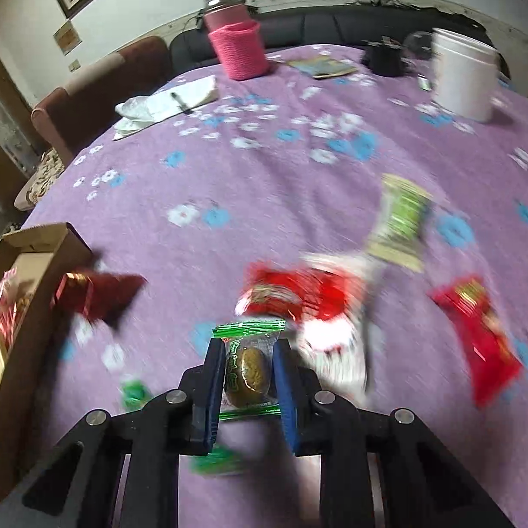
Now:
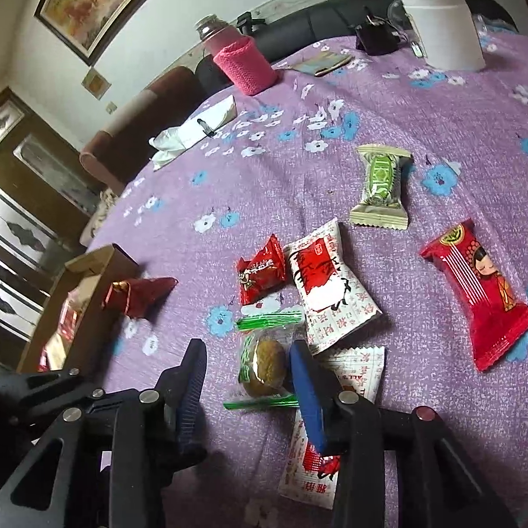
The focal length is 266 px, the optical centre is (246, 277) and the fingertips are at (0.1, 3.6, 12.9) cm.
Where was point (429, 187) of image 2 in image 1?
[444, 234]
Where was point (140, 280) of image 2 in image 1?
[101, 274]
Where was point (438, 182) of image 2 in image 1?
[453, 231]
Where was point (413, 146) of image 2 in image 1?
[431, 187]
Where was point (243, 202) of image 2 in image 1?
[234, 201]
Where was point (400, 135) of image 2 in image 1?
[419, 173]
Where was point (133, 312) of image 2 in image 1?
[91, 314]
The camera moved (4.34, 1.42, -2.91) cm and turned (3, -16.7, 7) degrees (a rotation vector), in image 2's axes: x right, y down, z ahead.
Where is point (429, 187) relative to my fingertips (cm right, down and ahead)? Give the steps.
Same point in image 1: (444, 234)
Lens distortion: too large to triangulate
Depth ≈ 11.7 cm
Right of the camera ≈ 10.4 cm
Down from the camera ≈ -5.1 cm
Offset = (right, down, depth) − fingertips = (10.4, -5.1, 11.7) − (0.1, 3.6, 12.9) = (10.3, -8.7, -1.2) cm
Between the fingers? no
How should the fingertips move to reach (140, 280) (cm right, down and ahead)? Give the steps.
Same point in image 1: (101, 274)
Lens distortion: too large to triangulate
Depth ≈ 21.0 cm
Right of the camera ≈ -8.8 cm
Down from the camera ≈ 0.3 cm
Offset = (right, down, depth) − fingertips = (-8.8, 0.3, 21.0) − (0.1, 3.6, 12.9) = (-8.9, -3.3, 8.1) cm
Between the fingers? no
